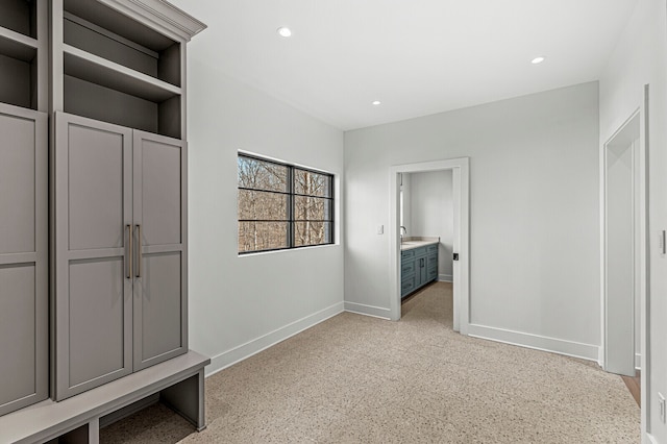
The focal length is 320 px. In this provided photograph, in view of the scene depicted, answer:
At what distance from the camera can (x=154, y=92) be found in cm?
216

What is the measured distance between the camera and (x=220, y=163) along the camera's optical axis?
2912 millimetres

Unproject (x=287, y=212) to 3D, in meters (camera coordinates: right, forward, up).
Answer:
(-0.56, 3.86, 0.12)

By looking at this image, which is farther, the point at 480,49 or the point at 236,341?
the point at 236,341

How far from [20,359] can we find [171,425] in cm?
100

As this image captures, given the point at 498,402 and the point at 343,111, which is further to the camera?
the point at 343,111

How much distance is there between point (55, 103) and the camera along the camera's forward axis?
163 centimetres

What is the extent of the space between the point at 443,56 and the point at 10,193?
116 inches

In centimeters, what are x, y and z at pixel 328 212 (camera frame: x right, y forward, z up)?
(-7, 466, 14)

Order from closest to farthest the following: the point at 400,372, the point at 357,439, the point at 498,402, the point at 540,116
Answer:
the point at 357,439, the point at 498,402, the point at 400,372, the point at 540,116

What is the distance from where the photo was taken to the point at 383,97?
3502 mm

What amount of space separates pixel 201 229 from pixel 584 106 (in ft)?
12.5

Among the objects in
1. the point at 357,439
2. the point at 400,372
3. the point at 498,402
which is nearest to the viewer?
the point at 357,439

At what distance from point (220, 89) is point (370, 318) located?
130 inches

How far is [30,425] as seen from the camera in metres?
1.42

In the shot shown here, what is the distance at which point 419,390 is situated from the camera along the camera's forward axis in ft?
8.29

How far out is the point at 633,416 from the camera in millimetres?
2178

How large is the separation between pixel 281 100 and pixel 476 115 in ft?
7.40

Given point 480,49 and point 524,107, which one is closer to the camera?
point 480,49

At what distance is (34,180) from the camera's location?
1.59 m

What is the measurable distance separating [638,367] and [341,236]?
11.0 feet

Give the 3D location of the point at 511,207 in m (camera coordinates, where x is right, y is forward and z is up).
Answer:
(1.96, 3.53, 0.16)

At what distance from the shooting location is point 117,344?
6.00 ft
